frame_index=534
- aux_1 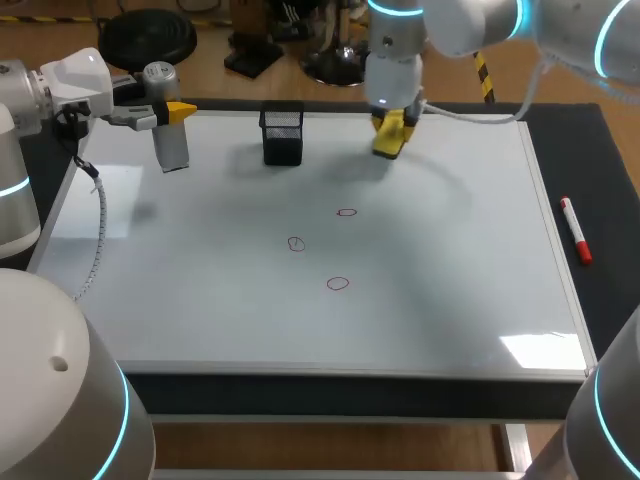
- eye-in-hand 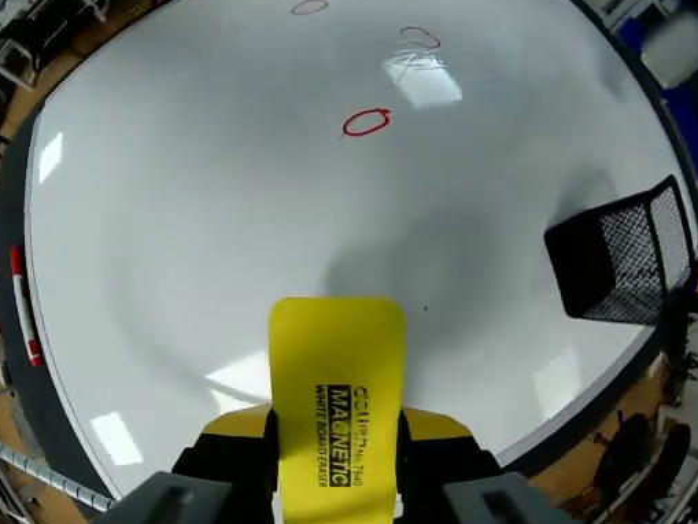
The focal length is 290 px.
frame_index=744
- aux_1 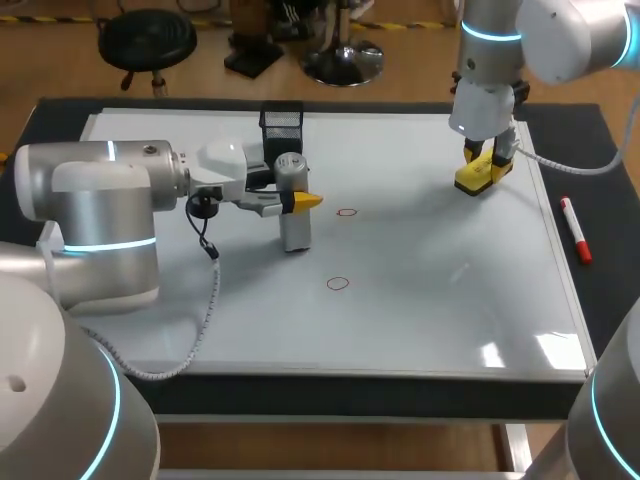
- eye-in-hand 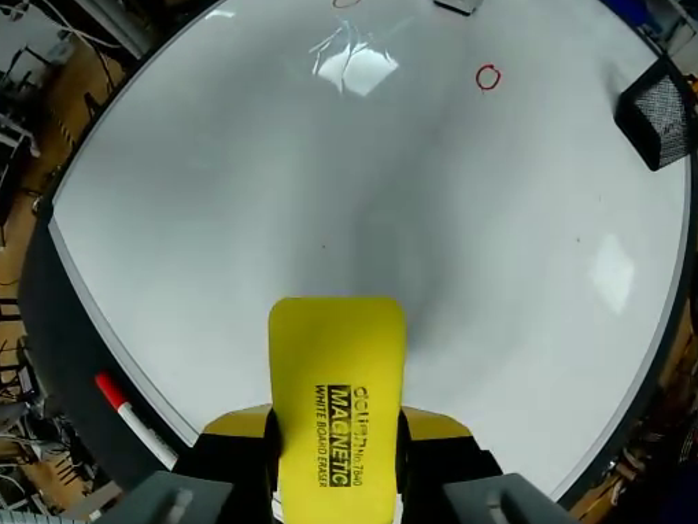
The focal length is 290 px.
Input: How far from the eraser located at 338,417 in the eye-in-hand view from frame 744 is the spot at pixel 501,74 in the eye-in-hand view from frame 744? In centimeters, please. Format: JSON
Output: {"value_cm": 26.0}
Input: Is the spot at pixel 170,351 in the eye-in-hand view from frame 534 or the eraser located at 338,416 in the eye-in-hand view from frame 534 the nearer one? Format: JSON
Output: {"value": "eraser located at 338,416 in the eye-in-hand view from frame 534"}
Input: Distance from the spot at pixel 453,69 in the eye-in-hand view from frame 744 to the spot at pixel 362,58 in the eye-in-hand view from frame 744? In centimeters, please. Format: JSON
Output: {"value_cm": 7.0}
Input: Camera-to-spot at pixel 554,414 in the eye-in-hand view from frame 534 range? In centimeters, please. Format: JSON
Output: {"value_cm": 16.5}
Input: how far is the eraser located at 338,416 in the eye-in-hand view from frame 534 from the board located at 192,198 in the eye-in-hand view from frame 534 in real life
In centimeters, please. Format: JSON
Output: {"value_cm": 16.4}
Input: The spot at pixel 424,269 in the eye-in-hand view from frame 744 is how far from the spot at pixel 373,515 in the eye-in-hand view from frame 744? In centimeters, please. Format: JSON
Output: {"value_cm": 13.0}
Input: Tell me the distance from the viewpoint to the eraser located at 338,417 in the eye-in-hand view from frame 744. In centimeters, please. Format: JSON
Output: {"value_cm": 9.2}
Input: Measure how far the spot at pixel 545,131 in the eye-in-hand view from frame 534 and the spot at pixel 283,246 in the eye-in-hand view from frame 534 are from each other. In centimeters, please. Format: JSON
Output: {"value_cm": 23.4}
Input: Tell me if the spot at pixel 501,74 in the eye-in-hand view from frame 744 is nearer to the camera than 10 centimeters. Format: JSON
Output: {"value": false}
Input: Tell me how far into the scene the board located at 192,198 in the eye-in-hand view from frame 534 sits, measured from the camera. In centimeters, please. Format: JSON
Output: {"value_cm": 17.3}
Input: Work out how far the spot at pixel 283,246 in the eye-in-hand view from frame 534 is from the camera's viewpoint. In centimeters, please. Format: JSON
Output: {"value_cm": 17.2}
